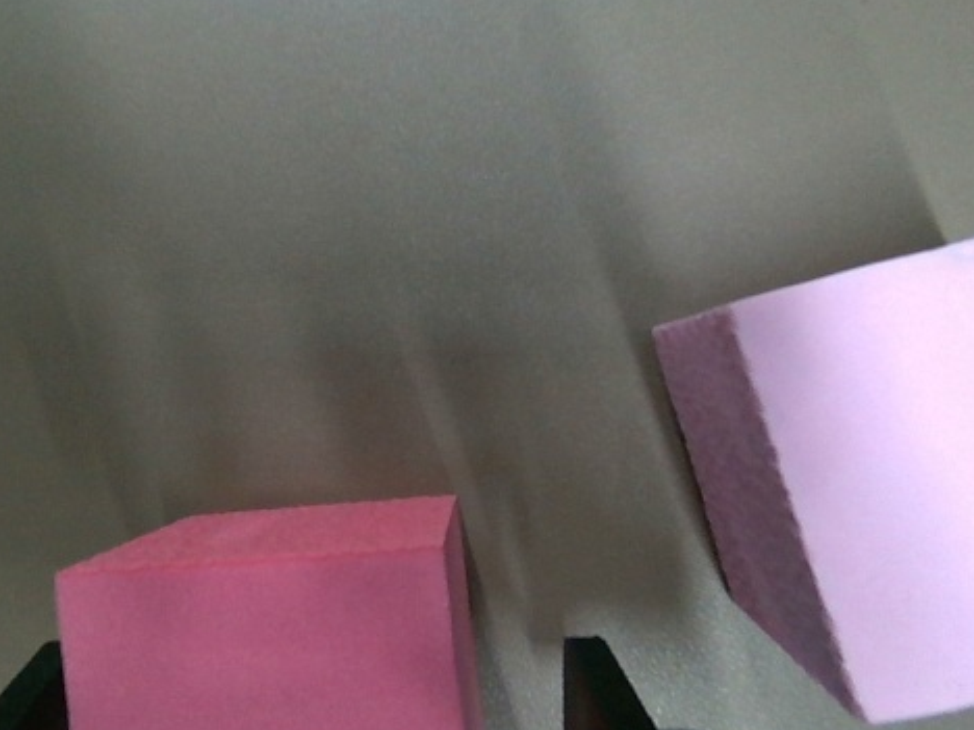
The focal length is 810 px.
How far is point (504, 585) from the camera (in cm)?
16.7
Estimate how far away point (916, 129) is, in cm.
16.0
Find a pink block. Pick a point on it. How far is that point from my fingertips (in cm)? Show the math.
Where the fingertips would meet: at (328, 650), depth: about 16.4 cm
Pink block: at (860, 406), depth: about 10.3 cm
Ahead = object depth - fingertip depth = 10.3 - 16.4 = -6.1 cm
Right of the fingertips: about 7.2 cm
Down from the fingertips: about -5.3 cm
Total distance = sqrt(ahead^2 + right^2 + down^2) = sqrt((-6.1)^2 + 7.2^2 + (-5.3)^2) = 10.8 cm
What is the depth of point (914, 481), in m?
0.101
